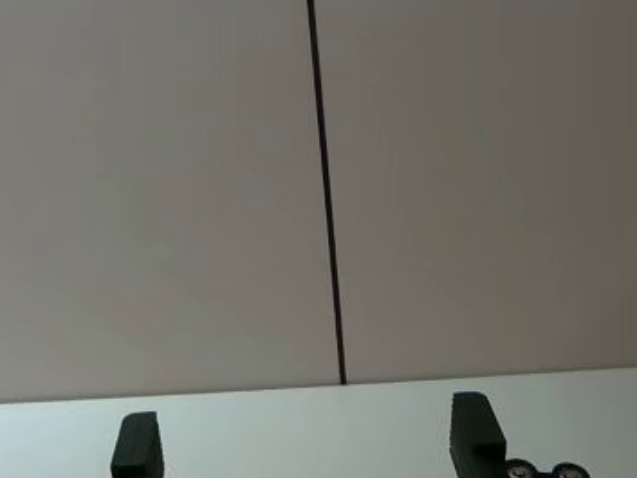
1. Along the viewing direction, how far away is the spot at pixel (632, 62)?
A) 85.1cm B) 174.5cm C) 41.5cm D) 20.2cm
C)
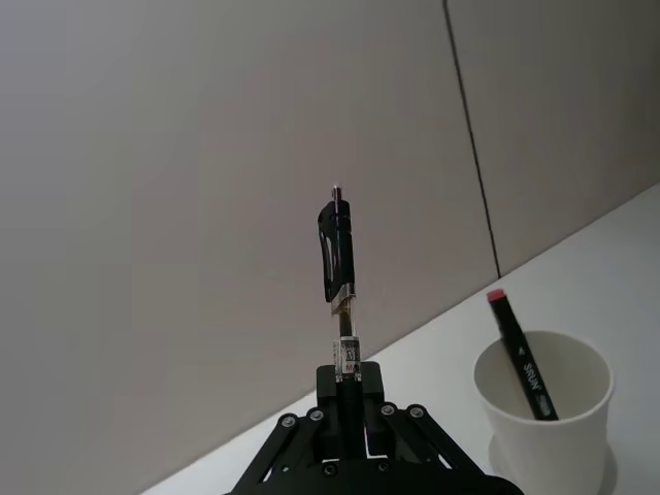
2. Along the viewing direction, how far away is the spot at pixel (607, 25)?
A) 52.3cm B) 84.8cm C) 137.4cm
A)
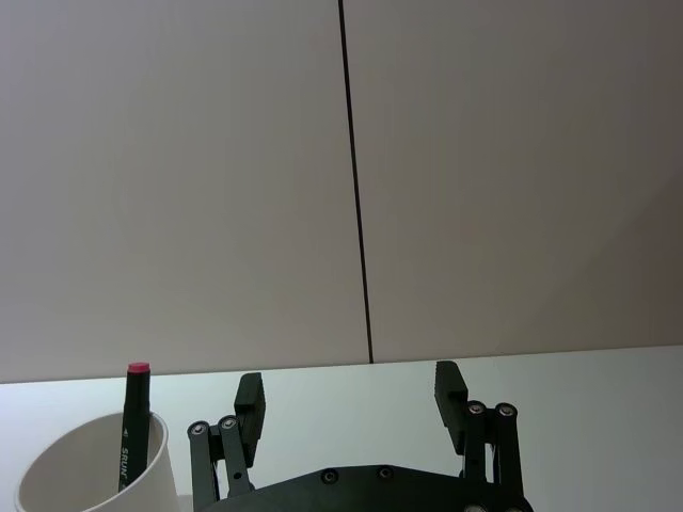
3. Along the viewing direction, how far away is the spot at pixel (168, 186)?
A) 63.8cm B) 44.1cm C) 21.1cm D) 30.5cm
B)
